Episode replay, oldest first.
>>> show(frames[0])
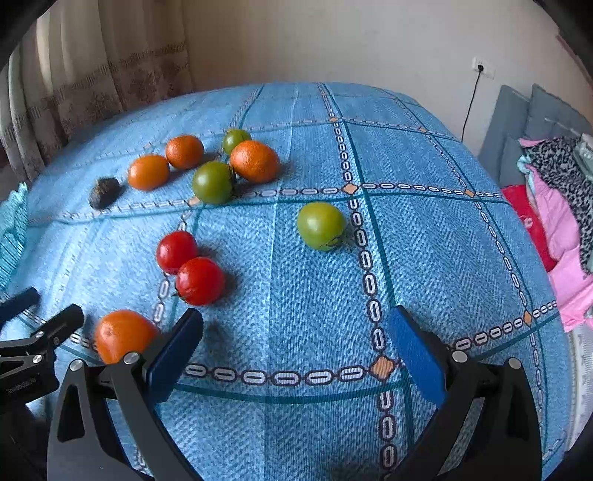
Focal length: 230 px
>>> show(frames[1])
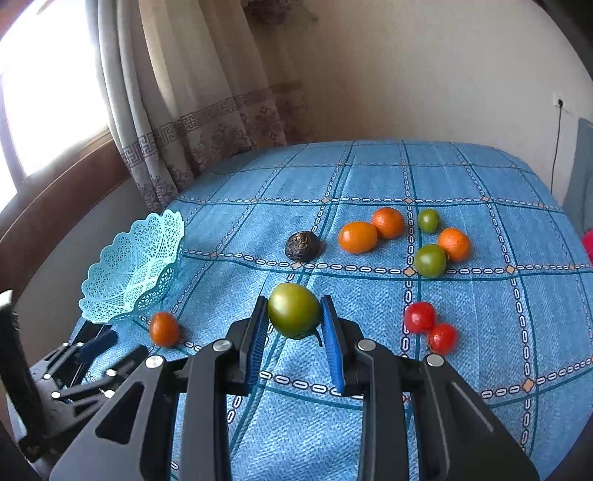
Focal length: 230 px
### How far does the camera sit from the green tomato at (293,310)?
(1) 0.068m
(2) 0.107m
(2) 0.107m

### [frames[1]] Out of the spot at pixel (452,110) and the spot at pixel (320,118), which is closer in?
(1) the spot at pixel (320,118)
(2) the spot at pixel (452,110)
(2) the spot at pixel (452,110)

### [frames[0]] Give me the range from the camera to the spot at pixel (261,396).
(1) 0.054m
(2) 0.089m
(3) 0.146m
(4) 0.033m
(2) 0.089m

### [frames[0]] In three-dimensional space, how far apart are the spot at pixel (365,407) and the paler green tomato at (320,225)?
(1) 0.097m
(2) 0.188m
(1) 0.097m

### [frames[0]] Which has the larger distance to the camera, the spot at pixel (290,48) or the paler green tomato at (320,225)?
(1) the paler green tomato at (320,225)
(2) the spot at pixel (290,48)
(2) the spot at pixel (290,48)

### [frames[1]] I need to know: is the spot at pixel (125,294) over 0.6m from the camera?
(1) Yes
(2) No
(2) No

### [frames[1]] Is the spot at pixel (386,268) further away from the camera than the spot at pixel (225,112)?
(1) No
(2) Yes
(1) No

